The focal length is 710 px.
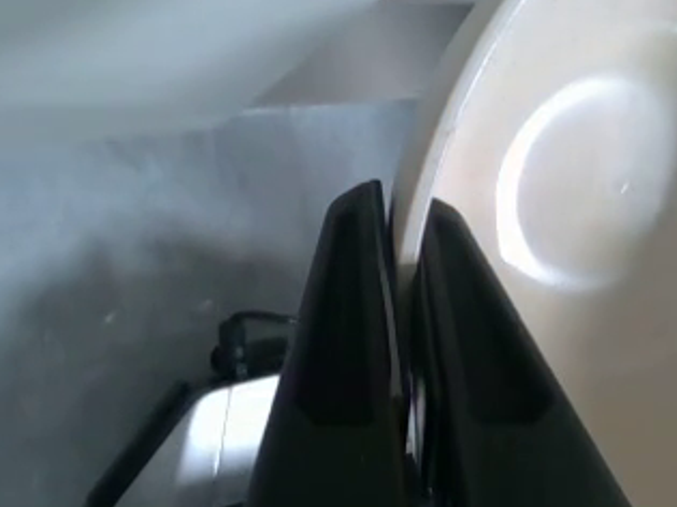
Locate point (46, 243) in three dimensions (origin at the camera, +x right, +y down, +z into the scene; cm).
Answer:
(-29.8, -1.0, 71.3)

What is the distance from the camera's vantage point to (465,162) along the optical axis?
14.4 cm

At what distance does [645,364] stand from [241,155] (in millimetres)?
673

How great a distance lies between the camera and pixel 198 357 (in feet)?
2.567

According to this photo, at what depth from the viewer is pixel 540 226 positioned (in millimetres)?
163

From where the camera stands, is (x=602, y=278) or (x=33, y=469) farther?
(x=33, y=469)

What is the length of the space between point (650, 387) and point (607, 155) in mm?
59

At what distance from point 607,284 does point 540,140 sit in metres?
0.042

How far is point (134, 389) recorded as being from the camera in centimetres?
75.2

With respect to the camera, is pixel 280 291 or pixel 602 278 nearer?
pixel 602 278

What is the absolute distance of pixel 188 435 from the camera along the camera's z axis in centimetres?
53.0

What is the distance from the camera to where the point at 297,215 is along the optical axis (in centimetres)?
83.3

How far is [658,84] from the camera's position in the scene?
0.158 meters

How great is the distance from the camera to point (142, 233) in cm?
75.6

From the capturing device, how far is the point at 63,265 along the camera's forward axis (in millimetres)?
720

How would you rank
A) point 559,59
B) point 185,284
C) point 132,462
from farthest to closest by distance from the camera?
point 185,284
point 132,462
point 559,59

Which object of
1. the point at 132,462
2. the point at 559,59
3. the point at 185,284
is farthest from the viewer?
the point at 185,284

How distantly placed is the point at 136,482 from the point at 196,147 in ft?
1.279

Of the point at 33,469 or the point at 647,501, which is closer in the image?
the point at 647,501

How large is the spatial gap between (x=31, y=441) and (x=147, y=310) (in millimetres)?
173

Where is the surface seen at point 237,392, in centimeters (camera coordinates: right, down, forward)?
(-7.8, 10.7, 54.5)

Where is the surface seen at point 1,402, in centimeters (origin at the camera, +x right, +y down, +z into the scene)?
(-33.6, 14.9, 69.7)

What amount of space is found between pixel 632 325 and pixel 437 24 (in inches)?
25.42
